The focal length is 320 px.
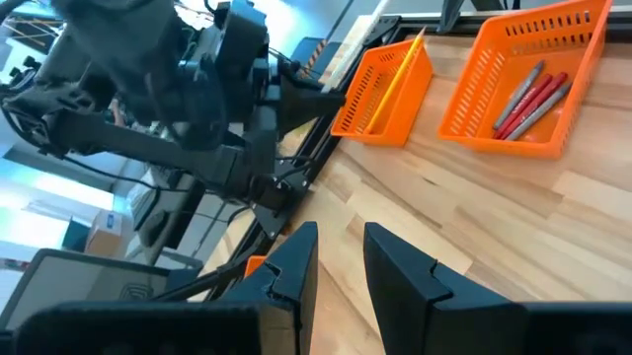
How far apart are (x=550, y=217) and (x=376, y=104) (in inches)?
11.91

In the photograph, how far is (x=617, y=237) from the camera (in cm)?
25.3

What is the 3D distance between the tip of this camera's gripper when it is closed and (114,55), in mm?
209

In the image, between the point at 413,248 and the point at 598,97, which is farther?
the point at 598,97

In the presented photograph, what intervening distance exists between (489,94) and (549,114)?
0.230 feet

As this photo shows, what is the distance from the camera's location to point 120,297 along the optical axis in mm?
1593

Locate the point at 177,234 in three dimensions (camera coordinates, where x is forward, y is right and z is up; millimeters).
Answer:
(903, -385, -156)

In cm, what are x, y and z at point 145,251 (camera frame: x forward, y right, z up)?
(92.0, -48.5, -21.1)

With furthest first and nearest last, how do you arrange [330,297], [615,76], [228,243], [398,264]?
[228,243] → [330,297] → [615,76] → [398,264]

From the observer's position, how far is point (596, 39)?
0.27 metres

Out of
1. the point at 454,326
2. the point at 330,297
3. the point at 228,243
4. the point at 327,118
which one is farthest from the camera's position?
the point at 228,243

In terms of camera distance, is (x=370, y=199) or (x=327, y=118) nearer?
(x=370, y=199)

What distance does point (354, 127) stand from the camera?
518 mm

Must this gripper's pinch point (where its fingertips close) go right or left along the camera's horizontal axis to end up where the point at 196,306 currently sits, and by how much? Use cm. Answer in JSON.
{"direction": "left", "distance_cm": 2.4}

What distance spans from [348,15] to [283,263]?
9.544ft

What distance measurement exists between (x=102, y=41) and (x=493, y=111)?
38.6 cm

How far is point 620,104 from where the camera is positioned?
0.29 metres

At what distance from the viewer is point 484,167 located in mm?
356

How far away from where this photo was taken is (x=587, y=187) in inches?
11.03

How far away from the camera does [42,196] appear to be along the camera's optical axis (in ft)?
14.37

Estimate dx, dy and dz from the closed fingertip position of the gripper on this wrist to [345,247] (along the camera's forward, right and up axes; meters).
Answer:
(0.354, 0.035, -0.080)

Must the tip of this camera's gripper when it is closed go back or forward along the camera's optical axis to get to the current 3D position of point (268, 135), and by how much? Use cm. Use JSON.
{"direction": "forward", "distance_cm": 14.3}

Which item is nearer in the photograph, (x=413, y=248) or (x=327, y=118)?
(x=413, y=248)

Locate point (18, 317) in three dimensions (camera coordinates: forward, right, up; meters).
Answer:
(1.407, -1.305, -0.611)

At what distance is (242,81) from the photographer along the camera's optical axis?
288 mm

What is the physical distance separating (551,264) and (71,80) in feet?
1.48

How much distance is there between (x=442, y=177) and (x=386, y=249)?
1.104ft
